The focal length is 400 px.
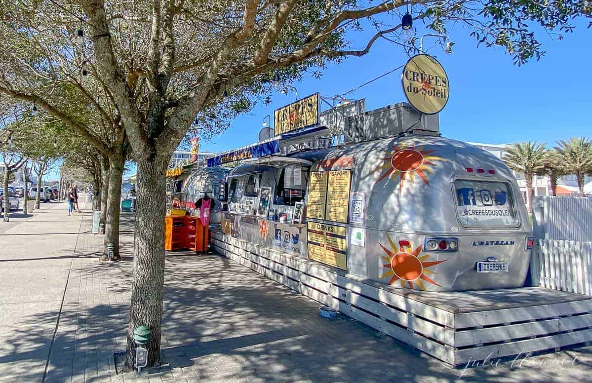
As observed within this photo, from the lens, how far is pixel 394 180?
5605mm

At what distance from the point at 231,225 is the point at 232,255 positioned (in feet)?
2.94

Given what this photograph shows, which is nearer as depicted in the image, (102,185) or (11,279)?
(11,279)

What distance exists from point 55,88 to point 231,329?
24.9 ft

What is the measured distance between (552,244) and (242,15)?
829cm

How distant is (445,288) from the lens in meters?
5.03

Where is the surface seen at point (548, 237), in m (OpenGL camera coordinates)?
(3.61, -0.65, -5.64)

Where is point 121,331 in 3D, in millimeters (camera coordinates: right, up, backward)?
(-2365, -1894, -5352)

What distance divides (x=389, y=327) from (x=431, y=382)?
1223 millimetres

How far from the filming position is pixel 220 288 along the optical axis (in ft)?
25.6

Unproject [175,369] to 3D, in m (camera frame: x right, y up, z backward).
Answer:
(-1.29, -1.91, -4.23)

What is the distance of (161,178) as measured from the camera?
14.6 ft

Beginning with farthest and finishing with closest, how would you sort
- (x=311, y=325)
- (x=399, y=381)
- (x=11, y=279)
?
1. (x=11, y=279)
2. (x=311, y=325)
3. (x=399, y=381)

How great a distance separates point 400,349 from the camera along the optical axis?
486cm

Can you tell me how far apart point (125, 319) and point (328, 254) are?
332cm

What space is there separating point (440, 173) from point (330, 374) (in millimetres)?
2903

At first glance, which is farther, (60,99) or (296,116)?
(60,99)

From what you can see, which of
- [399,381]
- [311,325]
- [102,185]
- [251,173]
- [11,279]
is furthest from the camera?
[102,185]

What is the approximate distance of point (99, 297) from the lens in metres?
6.98

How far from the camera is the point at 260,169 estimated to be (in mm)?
9961

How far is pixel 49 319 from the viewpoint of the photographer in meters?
5.79

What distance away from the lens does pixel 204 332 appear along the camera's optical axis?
5.38 meters

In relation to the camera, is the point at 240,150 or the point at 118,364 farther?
the point at 240,150
